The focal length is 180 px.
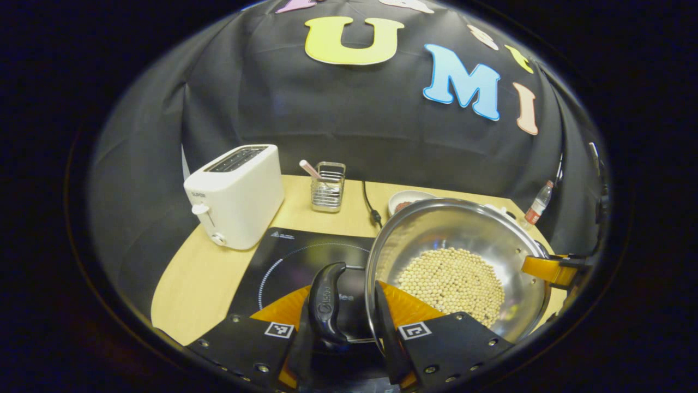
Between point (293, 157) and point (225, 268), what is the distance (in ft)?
1.539

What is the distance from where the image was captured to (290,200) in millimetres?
475

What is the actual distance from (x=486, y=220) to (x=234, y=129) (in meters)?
0.770

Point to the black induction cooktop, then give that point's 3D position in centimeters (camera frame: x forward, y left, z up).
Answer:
(283, 256), at (25.5, 10.6, -10.4)

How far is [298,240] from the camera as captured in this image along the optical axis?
287 millimetres

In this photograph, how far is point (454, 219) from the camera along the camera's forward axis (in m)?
0.223

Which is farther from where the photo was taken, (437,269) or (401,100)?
(401,100)

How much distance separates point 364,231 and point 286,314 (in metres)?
0.323

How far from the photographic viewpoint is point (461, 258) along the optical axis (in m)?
0.208

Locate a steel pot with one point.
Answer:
(480, 229)

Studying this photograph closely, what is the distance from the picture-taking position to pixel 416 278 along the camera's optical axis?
187 millimetres

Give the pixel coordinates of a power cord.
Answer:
[374,217]

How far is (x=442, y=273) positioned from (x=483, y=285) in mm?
76

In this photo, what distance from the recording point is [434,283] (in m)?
0.178

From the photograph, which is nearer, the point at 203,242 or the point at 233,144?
the point at 203,242

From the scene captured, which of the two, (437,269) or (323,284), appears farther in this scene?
(437,269)

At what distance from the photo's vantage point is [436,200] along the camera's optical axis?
0.218 metres

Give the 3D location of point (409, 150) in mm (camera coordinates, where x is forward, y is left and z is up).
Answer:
(580, -217, 202)

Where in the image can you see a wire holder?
(327, 186)

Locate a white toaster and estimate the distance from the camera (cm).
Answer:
[234,197], 23.6 cm

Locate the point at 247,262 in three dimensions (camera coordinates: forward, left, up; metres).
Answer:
(0.275, 0.196, -0.137)

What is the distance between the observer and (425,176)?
2.120 ft
